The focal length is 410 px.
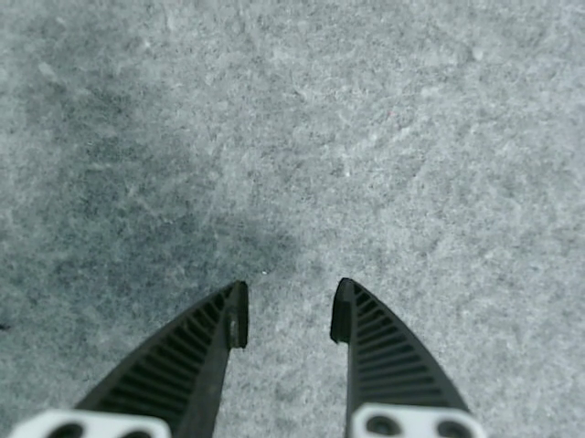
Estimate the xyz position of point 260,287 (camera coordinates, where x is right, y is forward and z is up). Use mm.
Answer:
(-9, 153, -27)

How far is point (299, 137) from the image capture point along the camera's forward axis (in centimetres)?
16.1

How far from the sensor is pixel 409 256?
0.504 feet

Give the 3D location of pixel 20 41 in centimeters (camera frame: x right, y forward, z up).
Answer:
(-10.8, 16.9, 7.1)

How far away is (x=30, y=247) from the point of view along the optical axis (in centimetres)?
15.7

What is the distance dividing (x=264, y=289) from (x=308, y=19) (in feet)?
0.358

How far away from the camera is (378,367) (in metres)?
0.090

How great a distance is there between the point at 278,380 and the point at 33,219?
11.0cm

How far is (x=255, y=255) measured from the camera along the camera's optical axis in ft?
0.507

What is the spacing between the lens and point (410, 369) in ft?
0.291

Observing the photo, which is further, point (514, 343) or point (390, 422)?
point (514, 343)

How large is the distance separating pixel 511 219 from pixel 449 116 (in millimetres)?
46

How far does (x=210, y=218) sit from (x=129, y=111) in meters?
0.054

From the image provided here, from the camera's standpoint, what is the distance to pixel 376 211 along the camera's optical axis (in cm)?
15.6

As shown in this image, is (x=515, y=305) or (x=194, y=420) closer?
(x=194, y=420)

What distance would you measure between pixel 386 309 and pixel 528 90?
0.376 feet

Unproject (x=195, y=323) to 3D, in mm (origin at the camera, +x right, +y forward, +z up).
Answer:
(-23, 105, -27)

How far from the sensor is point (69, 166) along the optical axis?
16.1 cm

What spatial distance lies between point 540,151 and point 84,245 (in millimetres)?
177

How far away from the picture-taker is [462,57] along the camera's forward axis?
166 mm
